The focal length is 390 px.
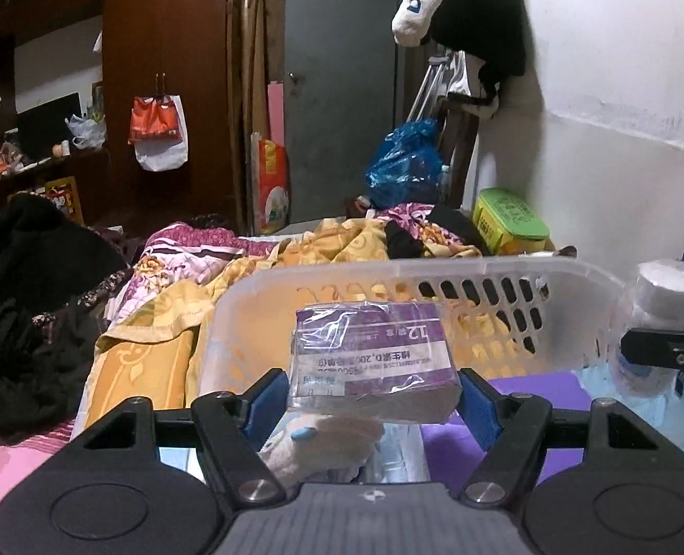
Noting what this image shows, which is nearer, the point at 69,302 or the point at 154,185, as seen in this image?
the point at 69,302

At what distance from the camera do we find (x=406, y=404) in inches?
5.31

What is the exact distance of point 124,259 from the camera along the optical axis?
3.750ft

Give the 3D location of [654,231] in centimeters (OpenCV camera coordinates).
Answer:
(72.1, -11.5, 67.4)

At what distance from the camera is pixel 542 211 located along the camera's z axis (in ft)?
3.657

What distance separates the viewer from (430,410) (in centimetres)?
13.7

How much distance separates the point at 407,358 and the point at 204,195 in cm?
231.4

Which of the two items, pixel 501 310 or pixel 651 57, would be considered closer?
pixel 501 310

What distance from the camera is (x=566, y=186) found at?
0.981 metres

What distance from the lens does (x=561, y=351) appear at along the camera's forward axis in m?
0.275

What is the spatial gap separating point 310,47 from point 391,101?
0.674 meters

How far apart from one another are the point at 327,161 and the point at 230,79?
2.901 ft

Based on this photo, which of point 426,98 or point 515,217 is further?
point 426,98

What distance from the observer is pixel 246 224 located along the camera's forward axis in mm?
2467

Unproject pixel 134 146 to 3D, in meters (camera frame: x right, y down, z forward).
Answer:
(-1.237, -0.777, 1.952)

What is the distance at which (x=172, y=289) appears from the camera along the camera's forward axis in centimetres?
89.2

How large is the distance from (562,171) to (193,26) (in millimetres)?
2006
